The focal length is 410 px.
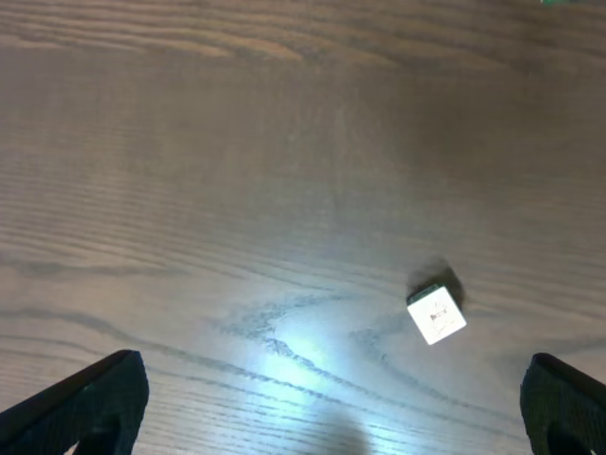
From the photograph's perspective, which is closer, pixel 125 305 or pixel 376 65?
pixel 376 65

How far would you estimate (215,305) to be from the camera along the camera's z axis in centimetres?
34.2

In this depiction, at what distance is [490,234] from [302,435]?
215mm

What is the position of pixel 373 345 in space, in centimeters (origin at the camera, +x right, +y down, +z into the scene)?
(5.5, 9.2, 31.5)

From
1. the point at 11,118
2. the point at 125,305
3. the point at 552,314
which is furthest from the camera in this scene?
the point at 11,118

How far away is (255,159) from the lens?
0.336 metres

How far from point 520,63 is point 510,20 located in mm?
34

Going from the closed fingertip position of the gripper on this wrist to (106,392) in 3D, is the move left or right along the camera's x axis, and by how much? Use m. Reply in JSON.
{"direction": "left", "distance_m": 0.044}

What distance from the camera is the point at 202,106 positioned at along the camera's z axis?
0.347 metres

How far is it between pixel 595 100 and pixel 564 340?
6.96 inches

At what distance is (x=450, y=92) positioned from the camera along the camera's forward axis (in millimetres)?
305

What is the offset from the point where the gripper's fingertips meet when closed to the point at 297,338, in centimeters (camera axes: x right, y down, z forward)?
(-1.0, 5.4, 23.3)

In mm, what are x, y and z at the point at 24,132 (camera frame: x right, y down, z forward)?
(-248, -85, 381)

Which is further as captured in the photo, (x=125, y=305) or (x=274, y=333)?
(x=125, y=305)

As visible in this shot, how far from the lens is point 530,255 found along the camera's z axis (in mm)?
291

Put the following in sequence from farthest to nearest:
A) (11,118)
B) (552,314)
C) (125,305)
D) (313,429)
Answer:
(11,118), (125,305), (313,429), (552,314)

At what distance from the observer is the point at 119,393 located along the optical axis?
0.088 m

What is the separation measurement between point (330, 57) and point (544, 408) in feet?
0.982

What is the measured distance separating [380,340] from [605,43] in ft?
0.903

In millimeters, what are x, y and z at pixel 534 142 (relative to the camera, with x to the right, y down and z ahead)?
(172, -63, 292)

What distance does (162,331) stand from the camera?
1.154 feet

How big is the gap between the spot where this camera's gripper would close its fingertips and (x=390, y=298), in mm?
227

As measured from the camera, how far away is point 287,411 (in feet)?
1.079

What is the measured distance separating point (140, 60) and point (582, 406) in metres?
0.387

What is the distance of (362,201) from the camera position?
0.318m

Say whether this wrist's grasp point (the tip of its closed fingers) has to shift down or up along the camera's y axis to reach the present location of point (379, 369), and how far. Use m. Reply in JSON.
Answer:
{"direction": "down", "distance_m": 0.076}
